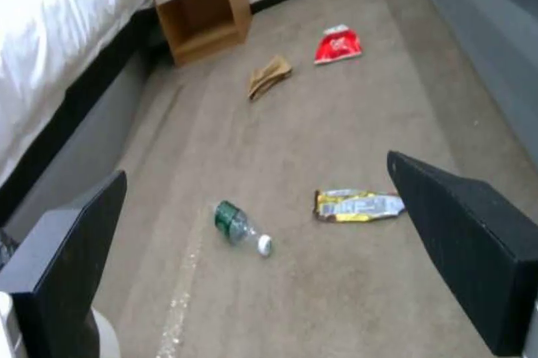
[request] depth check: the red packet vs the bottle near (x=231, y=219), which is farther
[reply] red packet
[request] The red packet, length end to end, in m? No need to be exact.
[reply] 0.14
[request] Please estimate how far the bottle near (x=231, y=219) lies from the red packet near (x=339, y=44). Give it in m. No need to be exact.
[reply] 0.69
